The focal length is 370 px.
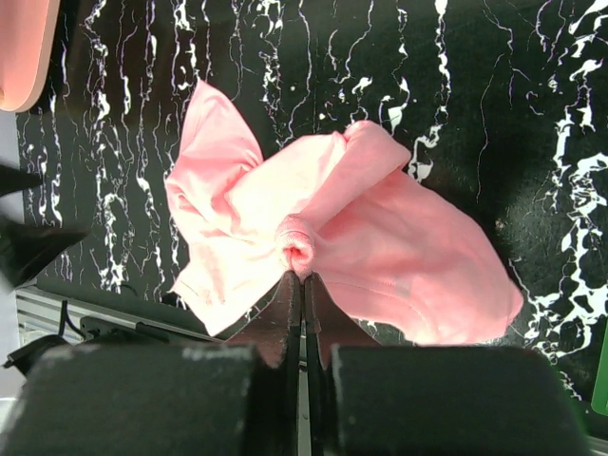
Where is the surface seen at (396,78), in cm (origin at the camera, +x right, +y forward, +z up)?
(8.8, 36.5, 15.2)

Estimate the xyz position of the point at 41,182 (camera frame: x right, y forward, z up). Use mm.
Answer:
(-297, 410, 55)

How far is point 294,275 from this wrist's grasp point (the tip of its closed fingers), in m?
0.009

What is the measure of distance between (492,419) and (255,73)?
0.457 metres

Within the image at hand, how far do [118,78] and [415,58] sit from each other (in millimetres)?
421

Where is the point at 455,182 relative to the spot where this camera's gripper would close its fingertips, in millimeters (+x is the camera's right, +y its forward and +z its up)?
(142, 203, 66)

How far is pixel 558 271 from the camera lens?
12.77 inches

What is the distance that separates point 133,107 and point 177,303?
0.940 ft

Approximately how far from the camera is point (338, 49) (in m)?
0.388

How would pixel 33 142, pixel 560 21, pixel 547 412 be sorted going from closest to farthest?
pixel 547 412 < pixel 560 21 < pixel 33 142

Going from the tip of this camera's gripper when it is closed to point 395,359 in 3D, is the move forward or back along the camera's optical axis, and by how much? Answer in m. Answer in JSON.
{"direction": "back", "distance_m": 0.115}

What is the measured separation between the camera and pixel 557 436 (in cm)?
2.9

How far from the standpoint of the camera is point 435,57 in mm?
348

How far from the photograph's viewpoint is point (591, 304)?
1.038 ft

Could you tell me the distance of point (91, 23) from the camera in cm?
54.4

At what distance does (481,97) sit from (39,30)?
629 mm

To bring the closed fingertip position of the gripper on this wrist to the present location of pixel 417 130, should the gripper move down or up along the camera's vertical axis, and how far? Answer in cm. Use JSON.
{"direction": "up", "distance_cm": 11.9}

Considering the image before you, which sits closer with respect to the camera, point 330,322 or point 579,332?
point 330,322

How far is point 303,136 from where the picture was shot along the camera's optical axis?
0.415 meters

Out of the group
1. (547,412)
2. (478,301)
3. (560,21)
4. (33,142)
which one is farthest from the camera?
(33,142)

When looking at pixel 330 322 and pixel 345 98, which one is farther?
pixel 345 98

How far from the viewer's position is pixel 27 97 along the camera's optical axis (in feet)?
1.924

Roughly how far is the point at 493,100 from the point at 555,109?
1.94 inches

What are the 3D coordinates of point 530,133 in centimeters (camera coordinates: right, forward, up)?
(19.4, 32.1, 8.6)

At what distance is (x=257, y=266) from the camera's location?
45.3 cm

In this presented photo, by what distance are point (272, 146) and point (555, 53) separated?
0.931 ft

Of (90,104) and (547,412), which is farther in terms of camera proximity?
(90,104)
